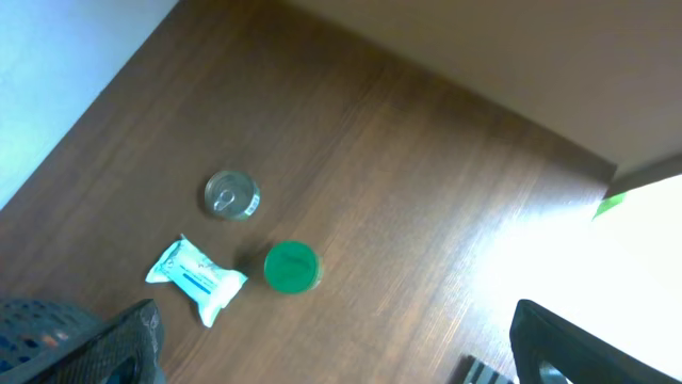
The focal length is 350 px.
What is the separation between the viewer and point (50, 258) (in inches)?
21.27

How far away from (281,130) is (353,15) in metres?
0.226

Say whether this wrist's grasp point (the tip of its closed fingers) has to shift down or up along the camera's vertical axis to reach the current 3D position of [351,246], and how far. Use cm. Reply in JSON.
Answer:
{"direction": "down", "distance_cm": 4.7}

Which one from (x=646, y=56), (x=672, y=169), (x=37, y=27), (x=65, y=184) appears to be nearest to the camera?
(x=646, y=56)

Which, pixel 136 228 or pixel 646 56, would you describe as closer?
pixel 646 56

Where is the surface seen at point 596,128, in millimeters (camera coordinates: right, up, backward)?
(363, 88, -482)

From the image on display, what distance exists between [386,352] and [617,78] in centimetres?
44.3

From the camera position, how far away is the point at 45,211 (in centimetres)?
56.2

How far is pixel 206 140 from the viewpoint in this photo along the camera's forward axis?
0.575 meters

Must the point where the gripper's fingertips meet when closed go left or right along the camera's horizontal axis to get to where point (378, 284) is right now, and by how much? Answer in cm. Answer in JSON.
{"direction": "right", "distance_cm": 5.9}

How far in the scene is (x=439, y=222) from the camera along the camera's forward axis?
514mm

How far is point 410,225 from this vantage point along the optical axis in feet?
1.691

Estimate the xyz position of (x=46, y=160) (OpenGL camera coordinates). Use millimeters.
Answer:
(-500, 53, -587)

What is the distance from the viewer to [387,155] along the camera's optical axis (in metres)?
0.547

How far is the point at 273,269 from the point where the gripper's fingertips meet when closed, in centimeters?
34.9

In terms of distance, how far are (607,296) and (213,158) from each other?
616mm

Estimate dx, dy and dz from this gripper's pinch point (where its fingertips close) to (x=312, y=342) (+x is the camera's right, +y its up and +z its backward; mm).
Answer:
(-35, -177, -387)

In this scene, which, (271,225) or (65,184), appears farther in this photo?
(65,184)

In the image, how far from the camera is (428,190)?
527mm

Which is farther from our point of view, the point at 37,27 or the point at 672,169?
the point at 37,27

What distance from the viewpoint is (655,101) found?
0.396m

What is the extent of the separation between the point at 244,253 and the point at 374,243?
0.196m

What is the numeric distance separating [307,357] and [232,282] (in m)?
0.147

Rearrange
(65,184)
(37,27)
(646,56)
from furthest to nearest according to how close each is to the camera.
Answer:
(65,184), (37,27), (646,56)

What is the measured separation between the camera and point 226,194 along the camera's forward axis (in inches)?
20.25

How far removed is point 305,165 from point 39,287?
45.1 centimetres

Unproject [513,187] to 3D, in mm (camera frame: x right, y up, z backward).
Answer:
(264, 6, -520)
